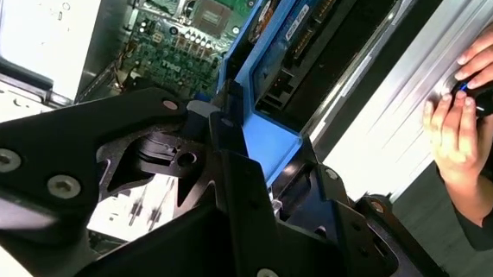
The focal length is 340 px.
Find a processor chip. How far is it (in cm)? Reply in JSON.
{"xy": [211, 17], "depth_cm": 43.6}
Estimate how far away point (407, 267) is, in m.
0.103
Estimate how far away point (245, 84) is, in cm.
15.4
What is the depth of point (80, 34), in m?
0.308
